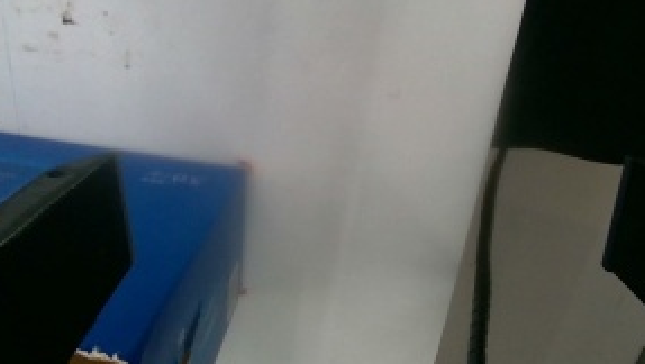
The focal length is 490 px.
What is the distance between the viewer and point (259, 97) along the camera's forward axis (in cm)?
29.0

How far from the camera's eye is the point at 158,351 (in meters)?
0.186

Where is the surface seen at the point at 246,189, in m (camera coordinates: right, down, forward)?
(-0.049, 0.005, 0.316)

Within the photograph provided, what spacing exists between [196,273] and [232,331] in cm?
15.4

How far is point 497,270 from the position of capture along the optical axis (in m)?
1.052

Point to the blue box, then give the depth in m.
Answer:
(167, 221), 0.243 m

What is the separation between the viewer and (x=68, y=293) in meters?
0.079

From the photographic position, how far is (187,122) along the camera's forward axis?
30.0 cm

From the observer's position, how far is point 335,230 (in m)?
0.323

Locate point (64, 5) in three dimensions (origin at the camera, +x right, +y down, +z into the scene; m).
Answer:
(-0.151, -0.103, 0.276)

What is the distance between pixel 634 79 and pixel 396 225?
0.224 meters

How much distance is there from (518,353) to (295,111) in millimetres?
1060

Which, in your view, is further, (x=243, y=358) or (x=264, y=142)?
(x=243, y=358)

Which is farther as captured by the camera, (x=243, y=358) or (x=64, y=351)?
(x=243, y=358)

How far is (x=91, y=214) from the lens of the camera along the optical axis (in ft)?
0.277

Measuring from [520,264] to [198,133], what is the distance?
35.85 inches

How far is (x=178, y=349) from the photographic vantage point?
211 millimetres
